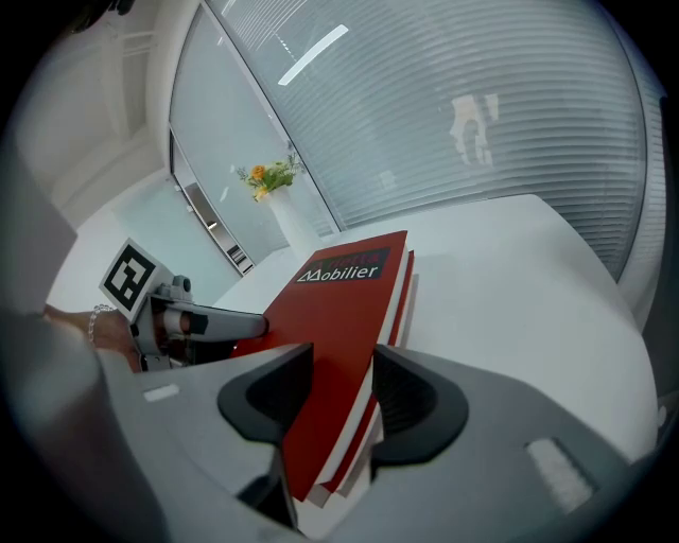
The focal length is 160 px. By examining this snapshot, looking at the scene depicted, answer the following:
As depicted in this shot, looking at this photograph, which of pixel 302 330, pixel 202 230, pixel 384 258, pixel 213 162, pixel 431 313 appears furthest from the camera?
pixel 202 230

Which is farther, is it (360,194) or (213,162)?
(213,162)

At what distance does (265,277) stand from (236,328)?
521mm

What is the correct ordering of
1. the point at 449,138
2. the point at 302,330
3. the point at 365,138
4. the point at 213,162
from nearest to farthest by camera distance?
the point at 302,330 < the point at 449,138 < the point at 365,138 < the point at 213,162

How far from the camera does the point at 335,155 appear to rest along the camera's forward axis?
1.468 ft

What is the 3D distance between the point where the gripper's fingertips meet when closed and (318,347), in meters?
0.024

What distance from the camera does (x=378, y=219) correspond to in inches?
20.37

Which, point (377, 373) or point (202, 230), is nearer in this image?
point (377, 373)

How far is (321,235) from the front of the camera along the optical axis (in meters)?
0.686

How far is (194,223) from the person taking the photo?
1603mm

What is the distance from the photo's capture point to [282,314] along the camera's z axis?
17.5 centimetres

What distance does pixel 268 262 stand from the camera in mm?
781

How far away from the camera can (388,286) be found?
0.139 meters

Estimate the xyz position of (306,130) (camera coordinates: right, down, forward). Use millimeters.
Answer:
(-117, -446, 426)

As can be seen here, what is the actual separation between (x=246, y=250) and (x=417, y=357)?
145.0 centimetres

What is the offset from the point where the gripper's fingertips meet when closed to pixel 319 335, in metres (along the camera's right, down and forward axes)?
(-0.012, 0.006, 0.024)

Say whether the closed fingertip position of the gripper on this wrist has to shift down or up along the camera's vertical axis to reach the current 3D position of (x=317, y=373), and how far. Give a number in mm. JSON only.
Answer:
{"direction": "down", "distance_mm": 29}

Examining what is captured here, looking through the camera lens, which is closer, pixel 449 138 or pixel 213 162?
pixel 449 138

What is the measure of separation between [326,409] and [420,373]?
0.074 m

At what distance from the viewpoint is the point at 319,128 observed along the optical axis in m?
0.405

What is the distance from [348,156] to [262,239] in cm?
77.7

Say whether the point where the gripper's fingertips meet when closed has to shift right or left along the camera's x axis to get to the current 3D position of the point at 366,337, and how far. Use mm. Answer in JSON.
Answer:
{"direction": "right", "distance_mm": 26}

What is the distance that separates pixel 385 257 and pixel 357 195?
411 millimetres

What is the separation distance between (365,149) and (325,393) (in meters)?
0.530

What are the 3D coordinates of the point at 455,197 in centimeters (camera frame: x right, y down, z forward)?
(30.8, -18.6, 36.0)

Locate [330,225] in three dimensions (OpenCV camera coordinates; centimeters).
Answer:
(-4.5, -16.3, 61.7)

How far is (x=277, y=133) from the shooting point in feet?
1.521
